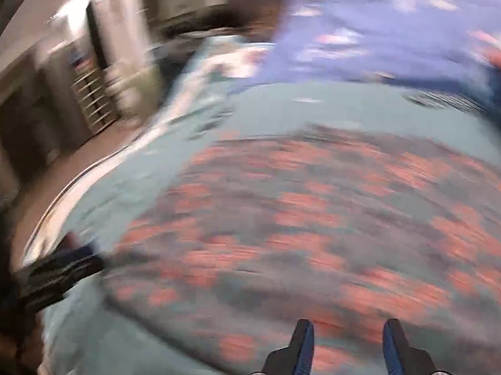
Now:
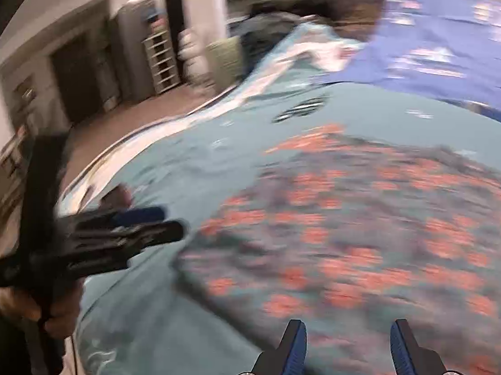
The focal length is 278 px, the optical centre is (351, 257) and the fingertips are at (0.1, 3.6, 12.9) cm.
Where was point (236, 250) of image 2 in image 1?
[136, 262]
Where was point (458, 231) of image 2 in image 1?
[313, 198]
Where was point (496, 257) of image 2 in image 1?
[350, 214]
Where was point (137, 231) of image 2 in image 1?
[70, 268]
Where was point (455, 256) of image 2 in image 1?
[305, 222]
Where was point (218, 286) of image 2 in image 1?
[125, 294]
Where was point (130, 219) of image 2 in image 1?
[64, 259]
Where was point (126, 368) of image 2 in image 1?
out of view
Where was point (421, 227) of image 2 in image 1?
[276, 203]
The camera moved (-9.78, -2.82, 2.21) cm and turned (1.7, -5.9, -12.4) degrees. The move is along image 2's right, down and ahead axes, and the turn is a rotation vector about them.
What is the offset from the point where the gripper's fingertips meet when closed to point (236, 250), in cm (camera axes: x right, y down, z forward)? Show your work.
Match in image 1: (136, 262)
Lens distortion: too large to triangulate
Estimated depth ≈ 22.8 cm
Right of the camera ≈ -10.1 cm
Down from the camera ≈ -0.6 cm
Offset = (right, down, depth) - fingertips = (-10.1, -0.6, 22.8) - (0.1, 3.6, 12.9) = (-10.2, -4.2, 9.9) cm
Between the fingers? no
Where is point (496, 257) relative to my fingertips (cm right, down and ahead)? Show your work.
Match in image 1: (350, 214)
Lens distortion: too large to triangulate
Estimated depth ≈ 22.7 cm
Right of the camera ≈ 13.1 cm
Down from the camera ≈ 0.0 cm
Offset = (right, down, depth) - fingertips = (13.1, 0.0, 22.7) - (0.1, 3.6, 12.9) = (13.0, -3.6, 9.8) cm
Between the fingers? no
